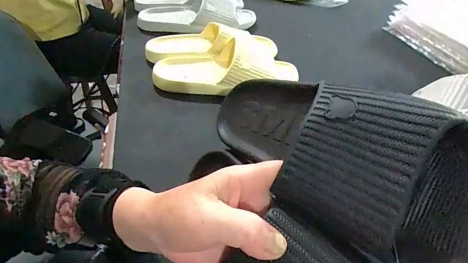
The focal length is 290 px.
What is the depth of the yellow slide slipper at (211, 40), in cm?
58.6
